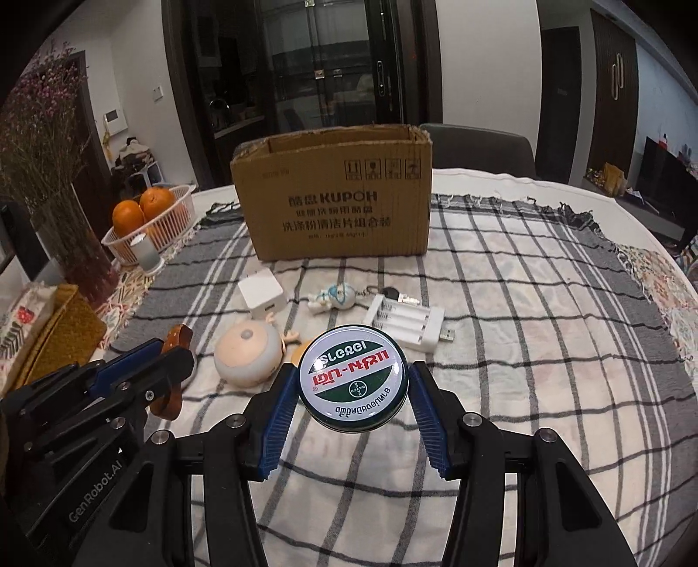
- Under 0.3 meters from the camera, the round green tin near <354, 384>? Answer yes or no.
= Yes
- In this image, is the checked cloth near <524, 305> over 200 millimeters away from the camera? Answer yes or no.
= Yes
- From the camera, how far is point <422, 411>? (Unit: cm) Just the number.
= 9.2
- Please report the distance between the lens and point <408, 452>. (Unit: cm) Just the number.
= 18.0
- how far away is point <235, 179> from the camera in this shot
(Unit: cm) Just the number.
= 27.7
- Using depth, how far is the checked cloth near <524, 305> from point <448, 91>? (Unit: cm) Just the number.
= 134.6
